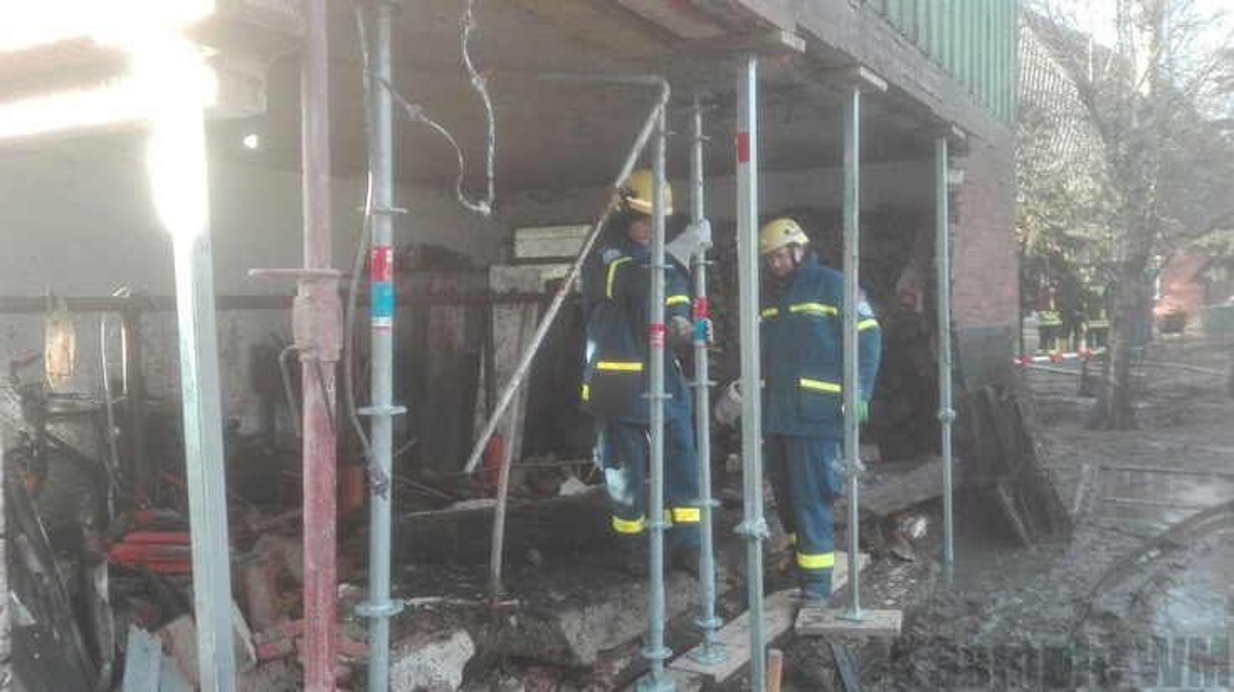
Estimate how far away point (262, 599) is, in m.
4.184
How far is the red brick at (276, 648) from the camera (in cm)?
387.1
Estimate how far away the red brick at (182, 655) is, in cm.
378.3
